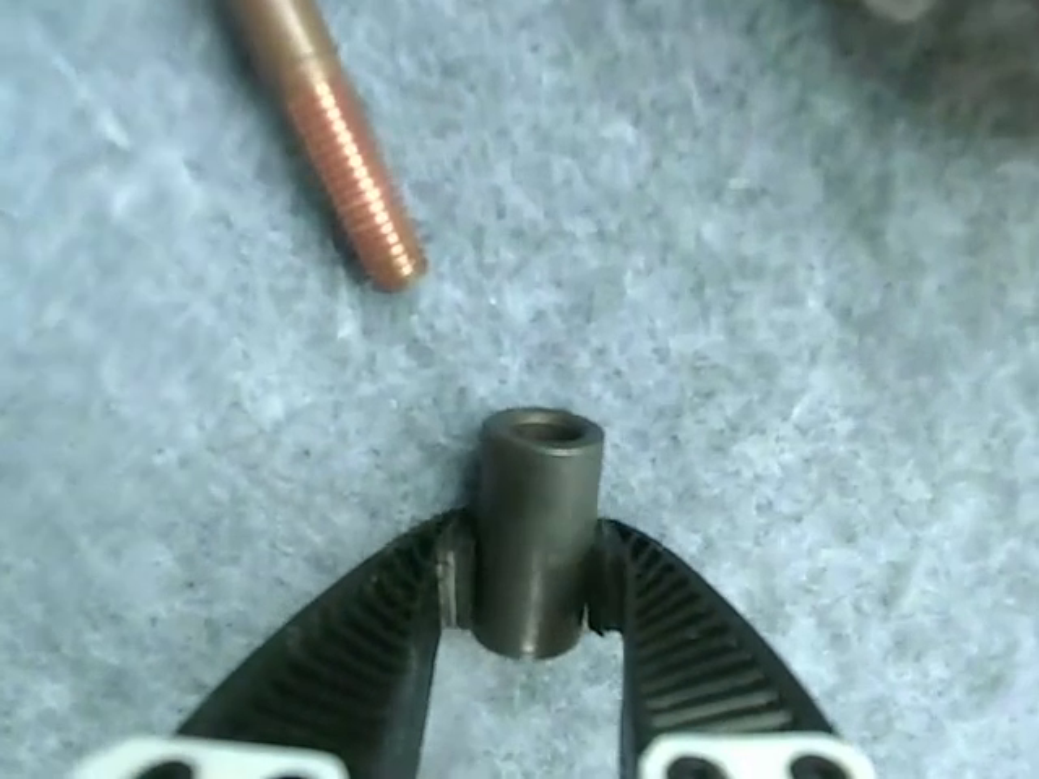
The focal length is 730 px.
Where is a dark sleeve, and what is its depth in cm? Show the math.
Location: (536, 518)
Edge pixels: (518, 658), (540, 407)
Size in pixels = sqrt((540 - 518)^2 + (658 - 407)^2) = 252 px
Real size: about 3.7 cm
Distance = focal length * real size / size in pixels = 730 * 3.7 / 252 = 10.7 cm
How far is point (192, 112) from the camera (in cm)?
9.7
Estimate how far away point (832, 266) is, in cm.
10.8
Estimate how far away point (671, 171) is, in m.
0.103
